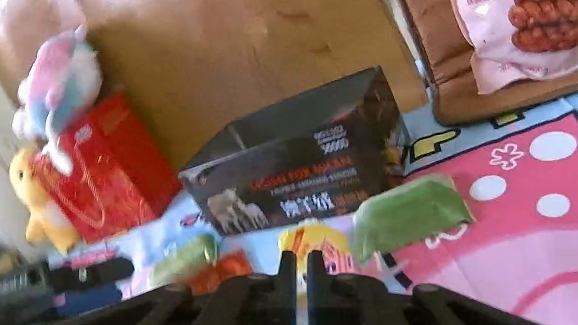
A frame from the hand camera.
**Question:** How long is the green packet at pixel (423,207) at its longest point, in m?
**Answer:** Somewhere around 0.082 m.

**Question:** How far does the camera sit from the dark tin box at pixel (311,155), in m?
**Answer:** Approximately 0.303 m.

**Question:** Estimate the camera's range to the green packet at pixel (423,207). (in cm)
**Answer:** That's 24.9 cm.

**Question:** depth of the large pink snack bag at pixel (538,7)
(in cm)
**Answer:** Around 28.2 cm.

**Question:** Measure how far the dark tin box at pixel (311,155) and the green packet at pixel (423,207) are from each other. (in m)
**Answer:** About 0.101 m.

